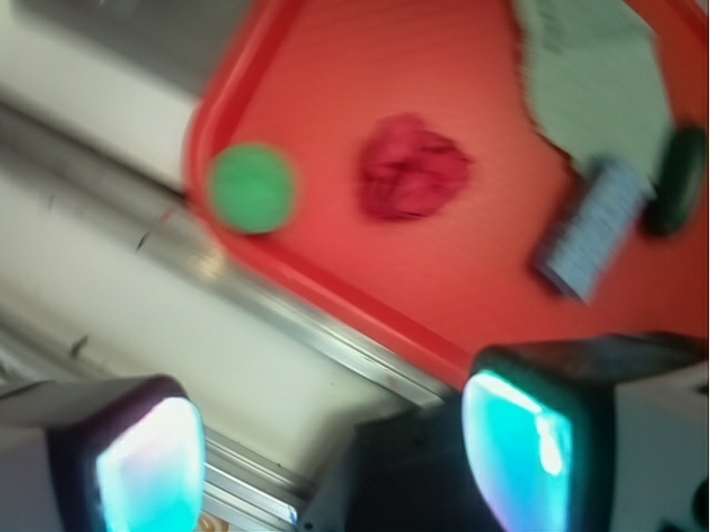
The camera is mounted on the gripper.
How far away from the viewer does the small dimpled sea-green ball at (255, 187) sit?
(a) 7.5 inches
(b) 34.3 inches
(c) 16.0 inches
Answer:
(a) 7.5 inches
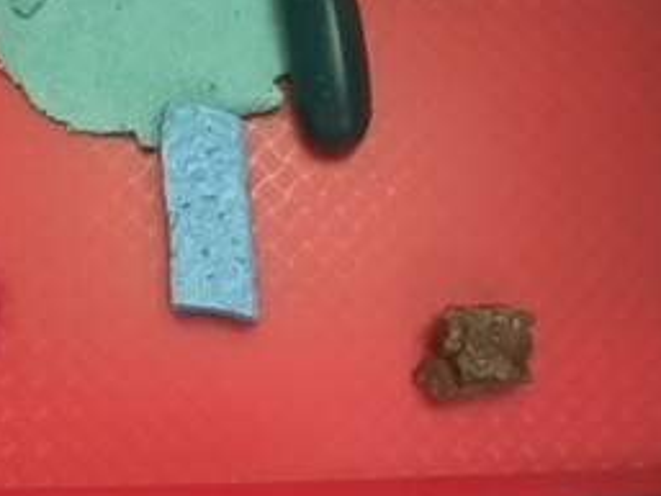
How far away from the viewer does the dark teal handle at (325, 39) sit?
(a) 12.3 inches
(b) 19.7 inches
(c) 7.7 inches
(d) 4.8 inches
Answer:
(a) 12.3 inches
